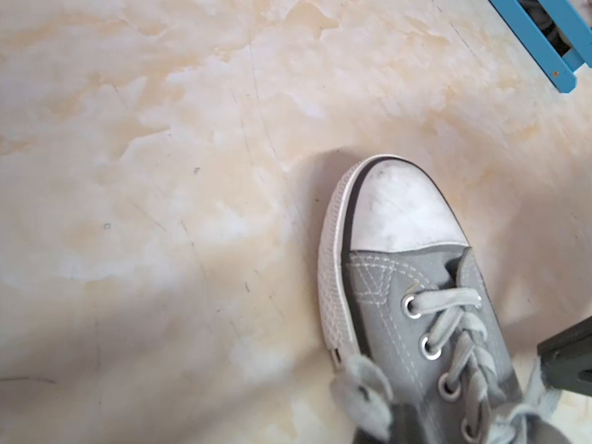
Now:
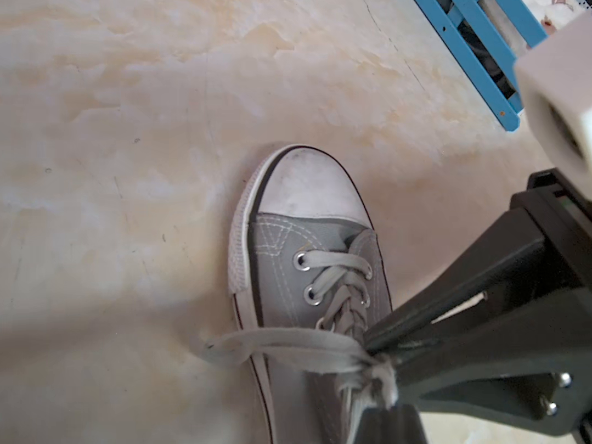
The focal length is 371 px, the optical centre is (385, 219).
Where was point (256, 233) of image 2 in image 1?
[354, 277]
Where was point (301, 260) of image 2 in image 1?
[411, 306]
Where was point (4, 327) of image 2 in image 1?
[98, 436]
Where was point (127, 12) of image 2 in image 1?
[155, 5]
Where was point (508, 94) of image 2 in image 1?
[563, 50]
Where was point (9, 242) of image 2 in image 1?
[82, 327]
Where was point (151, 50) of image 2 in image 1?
[190, 51]
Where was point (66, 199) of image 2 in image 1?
[134, 259]
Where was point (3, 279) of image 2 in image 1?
[84, 376]
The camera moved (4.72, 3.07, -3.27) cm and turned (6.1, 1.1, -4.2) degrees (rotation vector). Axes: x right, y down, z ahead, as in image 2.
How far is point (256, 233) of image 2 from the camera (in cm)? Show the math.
In image 1: (354, 277)
Lens distortion: small
Corrected for the turn = (354, 277) rotated by (-6.1, -1.1, 4.2) degrees = (340, 316)
Shift in x = 340 − 256 = 84 px
Pixels from centre = 340 − 385 = -45 px
Depth = (focal length × move right − pixels from centre × move ahead) / shift = (371 × 4.72 − (-45) × (-3.27)) / 84 = (1751.12 − 147.15) / 84 = 1603.97 / 84 = 19.1 cm
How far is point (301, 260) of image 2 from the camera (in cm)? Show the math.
In image 1: (411, 306)
Lens distortion: small
Corrected for the turn = (411, 306) rotated by (-6.1, -1.1, 4.2) degrees = (396, 350)
Shift in x = 396 − 301 = 95 px
Pixels from centre = 396 − 385 = 11 px
Depth = (focal length × move right − pixels from centre × move ahead) / shift = (371 × 4.72 − 11 × (-3.27)) / 95 = (1751.12 − (-35.97)) / 95 = 1787.09 / 95 = 18.8 cm
